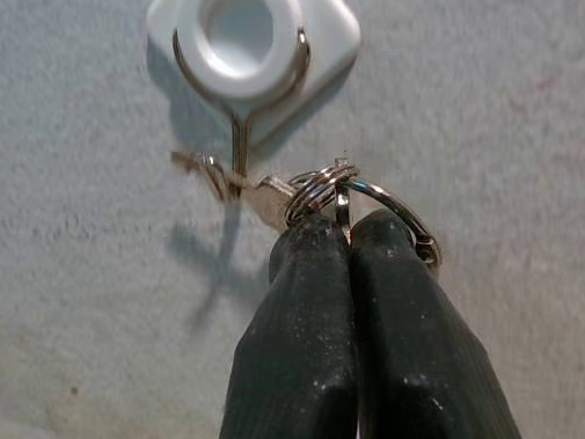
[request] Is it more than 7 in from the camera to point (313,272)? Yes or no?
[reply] no
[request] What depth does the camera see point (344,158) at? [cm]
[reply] 11.3 cm
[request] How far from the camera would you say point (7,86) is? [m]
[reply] 0.142 m
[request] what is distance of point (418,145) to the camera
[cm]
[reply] 10.4 cm
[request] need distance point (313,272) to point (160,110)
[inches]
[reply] 2.8 in
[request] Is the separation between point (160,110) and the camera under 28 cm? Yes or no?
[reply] yes
